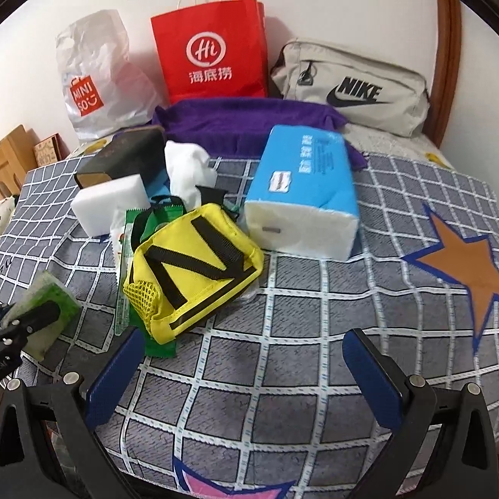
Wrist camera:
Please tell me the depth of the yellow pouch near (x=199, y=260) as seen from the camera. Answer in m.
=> Along the camera's viewing axis, the yellow pouch near (x=199, y=260) is 0.170 m out.
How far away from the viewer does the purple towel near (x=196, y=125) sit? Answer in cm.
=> Measured from the camera, the purple towel near (x=196, y=125) is 38.9 cm away.
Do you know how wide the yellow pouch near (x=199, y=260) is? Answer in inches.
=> The yellow pouch near (x=199, y=260) is roughly 3.8 in across.
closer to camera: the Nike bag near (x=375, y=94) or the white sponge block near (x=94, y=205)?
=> Between the Nike bag near (x=375, y=94) and the white sponge block near (x=94, y=205), the one closer to the camera is the white sponge block.
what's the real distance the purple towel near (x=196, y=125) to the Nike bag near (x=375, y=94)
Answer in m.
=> A string stretched from the purple towel near (x=196, y=125) to the Nike bag near (x=375, y=94) would measure 0.367 m.
